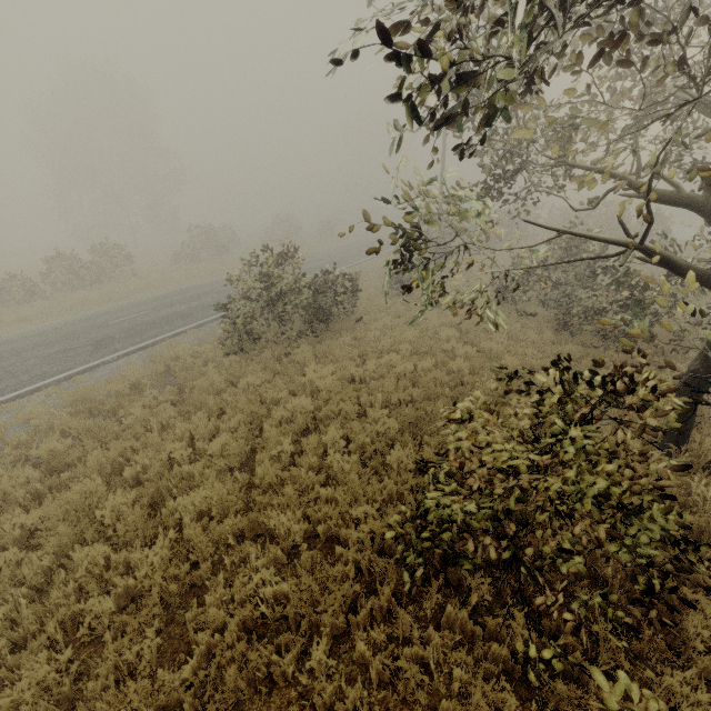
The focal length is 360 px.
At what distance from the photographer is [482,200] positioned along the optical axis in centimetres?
498

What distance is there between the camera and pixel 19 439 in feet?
25.0

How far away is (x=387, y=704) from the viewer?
12.1ft

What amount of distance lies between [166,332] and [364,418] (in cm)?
1010

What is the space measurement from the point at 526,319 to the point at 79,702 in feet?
45.2

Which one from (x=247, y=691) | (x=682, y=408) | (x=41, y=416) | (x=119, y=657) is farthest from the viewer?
(x=41, y=416)

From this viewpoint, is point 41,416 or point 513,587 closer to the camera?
point 513,587

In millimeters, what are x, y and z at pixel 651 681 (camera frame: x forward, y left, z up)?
(3387, -2821, -3106)

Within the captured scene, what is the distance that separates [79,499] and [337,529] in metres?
4.21

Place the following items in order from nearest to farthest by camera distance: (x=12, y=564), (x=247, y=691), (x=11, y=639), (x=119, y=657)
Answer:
(x=247, y=691) < (x=119, y=657) < (x=11, y=639) < (x=12, y=564)

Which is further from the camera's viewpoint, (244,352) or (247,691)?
(244,352)

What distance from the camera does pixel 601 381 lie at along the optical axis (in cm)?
394

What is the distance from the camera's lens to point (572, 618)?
3.57 m

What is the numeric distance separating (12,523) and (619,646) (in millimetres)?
8388

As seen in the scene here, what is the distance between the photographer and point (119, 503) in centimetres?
548

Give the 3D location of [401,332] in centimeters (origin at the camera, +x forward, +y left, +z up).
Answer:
(1252, -162, 80)

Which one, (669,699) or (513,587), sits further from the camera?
(513,587)

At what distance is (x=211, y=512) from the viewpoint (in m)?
5.81

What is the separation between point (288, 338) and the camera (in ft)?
42.0

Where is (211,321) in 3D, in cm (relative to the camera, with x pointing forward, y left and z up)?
(1543, 624, 147)

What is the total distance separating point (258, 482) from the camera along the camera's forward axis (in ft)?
21.1
